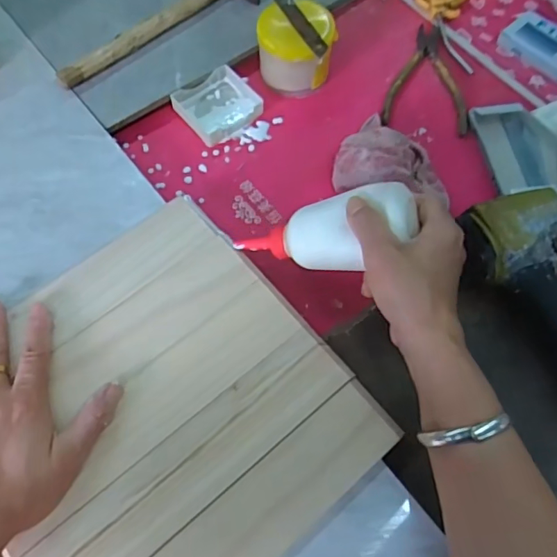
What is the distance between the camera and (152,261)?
17.82 inches

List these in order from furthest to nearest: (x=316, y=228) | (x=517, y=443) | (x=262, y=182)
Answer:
(x=262, y=182), (x=316, y=228), (x=517, y=443)

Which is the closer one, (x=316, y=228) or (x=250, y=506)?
(x=250, y=506)

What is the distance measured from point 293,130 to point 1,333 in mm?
341

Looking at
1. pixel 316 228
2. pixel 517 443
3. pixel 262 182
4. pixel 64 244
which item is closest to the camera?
pixel 517 443

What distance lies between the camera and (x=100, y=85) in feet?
1.784

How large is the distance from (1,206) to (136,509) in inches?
11.91

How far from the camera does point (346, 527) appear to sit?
0.375 m

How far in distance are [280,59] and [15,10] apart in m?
0.321

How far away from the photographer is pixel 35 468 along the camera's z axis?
35.0 centimetres

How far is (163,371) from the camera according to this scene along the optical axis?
1.338 ft

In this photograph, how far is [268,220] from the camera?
19.72 inches

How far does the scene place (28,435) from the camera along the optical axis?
0.360 meters

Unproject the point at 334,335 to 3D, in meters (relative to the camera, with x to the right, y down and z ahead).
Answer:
(0.049, 0.050, 0.451)

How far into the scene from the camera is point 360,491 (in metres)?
0.384

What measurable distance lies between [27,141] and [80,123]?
0.054 meters

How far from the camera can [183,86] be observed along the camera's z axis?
0.551 metres

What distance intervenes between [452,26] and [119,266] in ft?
1.569

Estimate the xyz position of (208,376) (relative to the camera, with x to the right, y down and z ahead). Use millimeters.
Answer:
(-56, 78, 408)

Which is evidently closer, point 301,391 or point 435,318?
point 435,318

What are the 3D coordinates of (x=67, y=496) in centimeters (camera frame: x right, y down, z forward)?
(-15.2, 15.7, 37.0)

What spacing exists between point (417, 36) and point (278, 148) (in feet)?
0.742
